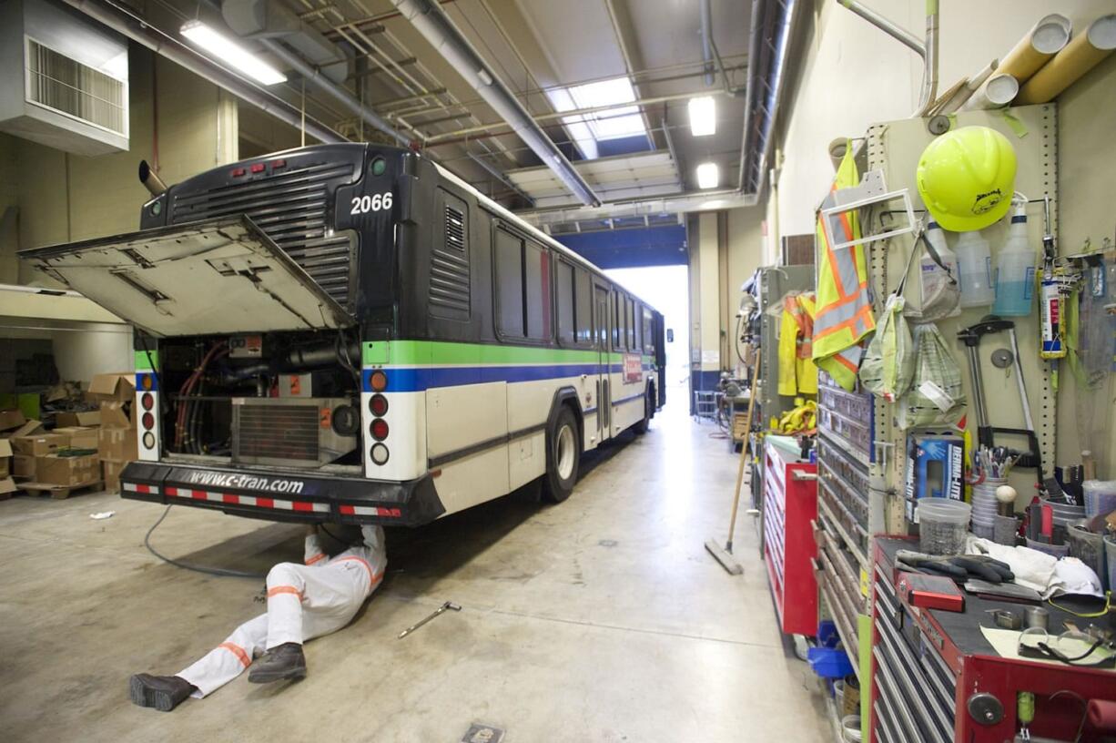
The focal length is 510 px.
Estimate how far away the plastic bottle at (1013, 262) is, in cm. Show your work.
Edges: (1020, 196), (1006, 317)
Physical span ≈ 38.8 cm
Span in the image = √((1020 − 1006)² + (317 − 196)²) = 122 px
Distance from the camera = focal length × physical span ÷ span in the image = 510 × 38.8 ÷ 122 = 162.2 cm
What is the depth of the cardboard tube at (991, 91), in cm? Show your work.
Edges: (963, 108), (1019, 82)
Physical span ≈ 19.6 cm
Span in the image = √((1019 − 963)² + (108 − 82)²) = 62 px
Distance from the camera = focal length × physical span ÷ span in the image = 510 × 19.6 ÷ 62 = 161.2 cm
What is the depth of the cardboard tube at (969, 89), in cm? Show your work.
Edges: (937, 114), (996, 59)
Physical span ≈ 28.0 cm
Span in the image = √((996 − 937)² + (114 − 59)²) = 81 px
Distance from the camera = focal length × physical span ÷ span in the image = 510 × 28.0 ÷ 81 = 176.3 cm
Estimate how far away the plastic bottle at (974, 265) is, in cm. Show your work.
Edges: (970, 232), (978, 307)
Physical span ≈ 24.4 cm
Span in the image = √((978 − 970)² + (307 − 232)²) = 75 px
Distance from the camera = focal length × physical span ÷ span in the image = 510 × 24.4 ÷ 75 = 165.9 cm
